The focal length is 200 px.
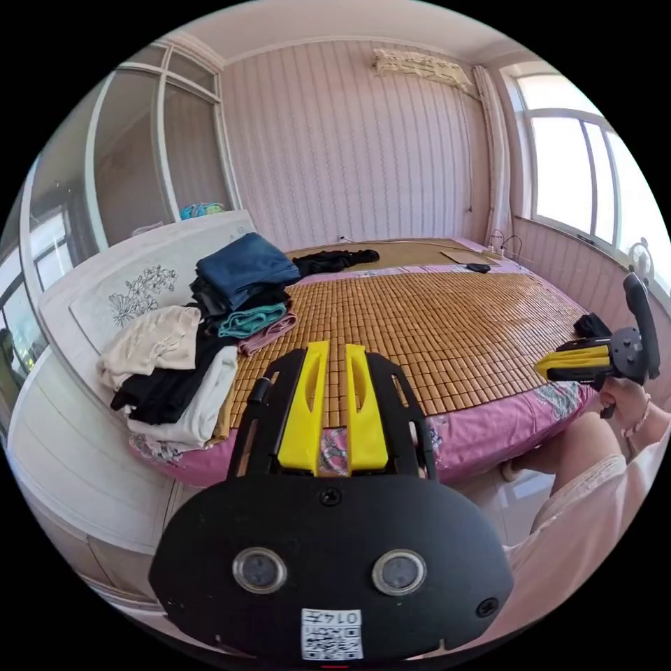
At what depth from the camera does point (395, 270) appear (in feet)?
3.813

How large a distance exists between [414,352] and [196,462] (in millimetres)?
701

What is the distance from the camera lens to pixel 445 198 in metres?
1.639

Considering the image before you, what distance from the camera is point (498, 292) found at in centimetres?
82.5

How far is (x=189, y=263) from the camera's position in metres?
0.943

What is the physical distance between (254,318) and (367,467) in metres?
0.646

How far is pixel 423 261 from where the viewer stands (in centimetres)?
125.1

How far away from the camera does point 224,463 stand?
38.4 cm

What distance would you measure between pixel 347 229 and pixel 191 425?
7.145ft

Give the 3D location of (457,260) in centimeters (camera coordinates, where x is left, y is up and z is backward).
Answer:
(-88.0, 60.4, -122.7)

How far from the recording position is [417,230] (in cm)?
190.2

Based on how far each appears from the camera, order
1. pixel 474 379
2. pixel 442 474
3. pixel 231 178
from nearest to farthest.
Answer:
pixel 442 474 < pixel 474 379 < pixel 231 178

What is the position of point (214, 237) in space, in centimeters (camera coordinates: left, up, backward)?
(94.1, 79.5, -119.4)

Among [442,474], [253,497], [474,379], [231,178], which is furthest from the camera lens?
[231,178]

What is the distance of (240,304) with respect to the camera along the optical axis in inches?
22.65

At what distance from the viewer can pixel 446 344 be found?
0.583m

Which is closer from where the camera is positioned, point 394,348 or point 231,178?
point 394,348

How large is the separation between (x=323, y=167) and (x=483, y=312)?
6.541 feet

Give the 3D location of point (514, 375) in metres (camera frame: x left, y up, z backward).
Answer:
(-0.510, -0.096, -0.428)

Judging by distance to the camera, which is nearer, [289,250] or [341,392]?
[341,392]

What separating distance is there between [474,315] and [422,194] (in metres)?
1.796

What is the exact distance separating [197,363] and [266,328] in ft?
1.080
